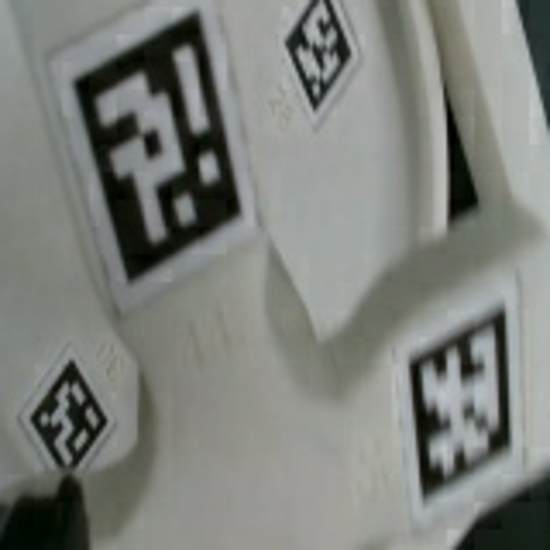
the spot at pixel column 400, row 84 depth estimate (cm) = 23
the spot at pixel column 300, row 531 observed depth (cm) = 11
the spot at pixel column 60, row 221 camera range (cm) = 20
